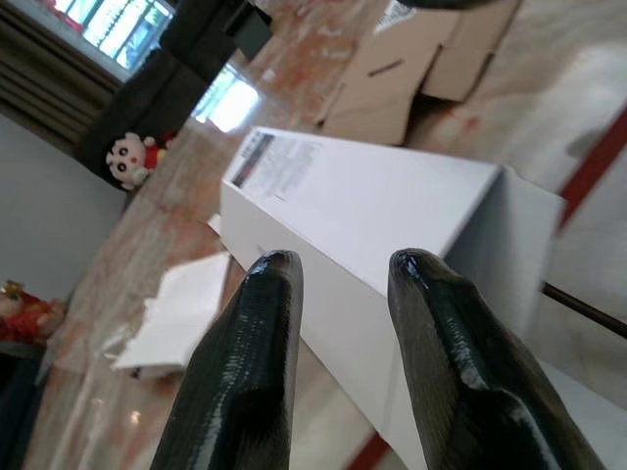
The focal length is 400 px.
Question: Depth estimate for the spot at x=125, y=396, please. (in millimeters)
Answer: I'd estimate 367mm.

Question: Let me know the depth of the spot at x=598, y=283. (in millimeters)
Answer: I'd say 121mm.

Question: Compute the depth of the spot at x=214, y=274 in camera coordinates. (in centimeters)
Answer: The camera is 33cm from the spot at x=214, y=274.

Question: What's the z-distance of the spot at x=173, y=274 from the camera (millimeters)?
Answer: 369mm or so.

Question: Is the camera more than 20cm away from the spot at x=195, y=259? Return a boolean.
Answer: true

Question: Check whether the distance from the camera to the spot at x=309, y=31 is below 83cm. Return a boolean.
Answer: true

